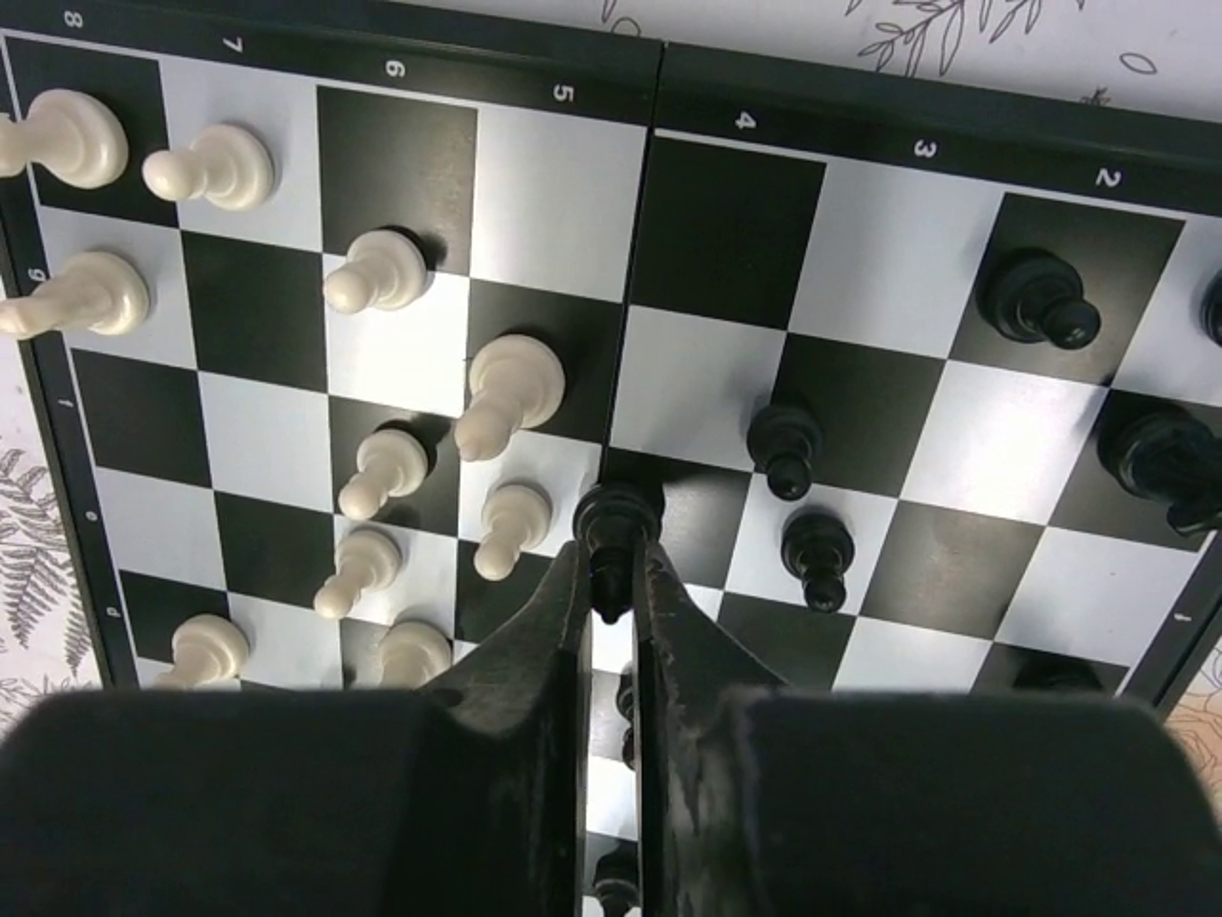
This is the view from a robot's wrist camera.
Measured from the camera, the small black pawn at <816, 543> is 0.160 m away.
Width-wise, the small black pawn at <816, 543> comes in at 0.014 m.
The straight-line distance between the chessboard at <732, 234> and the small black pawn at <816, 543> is 0.067 m.
